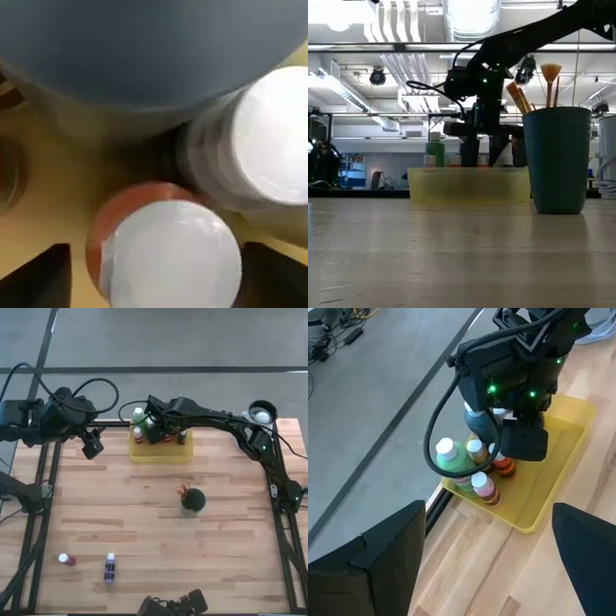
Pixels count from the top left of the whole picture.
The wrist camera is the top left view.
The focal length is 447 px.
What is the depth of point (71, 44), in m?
0.047
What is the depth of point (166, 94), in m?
0.051
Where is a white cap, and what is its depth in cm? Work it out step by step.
Position in the image: (168, 269)
Opposite edges: (101, 270), (240, 270)
Size in the image = 240 - 101 = 139 px
Physical size ≈ 2.6 cm
Depth = focal length × physical size / size in the image = 447 × 2.6 / 139 = 8.4 cm
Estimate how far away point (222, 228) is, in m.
0.083
